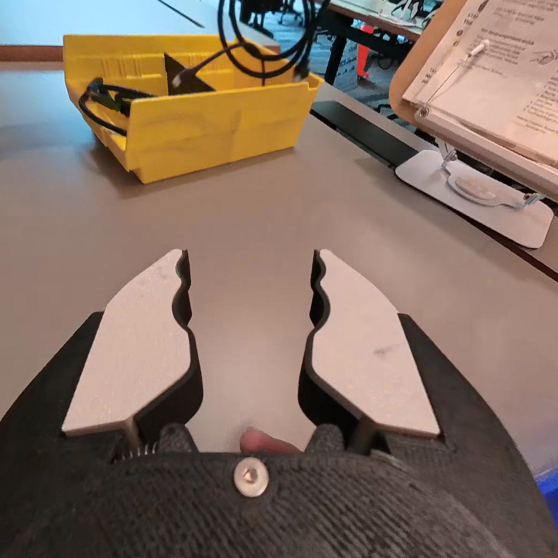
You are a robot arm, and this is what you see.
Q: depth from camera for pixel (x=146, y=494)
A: 0.047 metres
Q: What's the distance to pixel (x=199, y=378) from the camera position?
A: 0.077 metres
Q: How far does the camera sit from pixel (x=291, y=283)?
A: 0.305 metres
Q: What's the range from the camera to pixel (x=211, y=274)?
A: 0.289 metres
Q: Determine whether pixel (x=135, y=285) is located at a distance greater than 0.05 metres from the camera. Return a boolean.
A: True
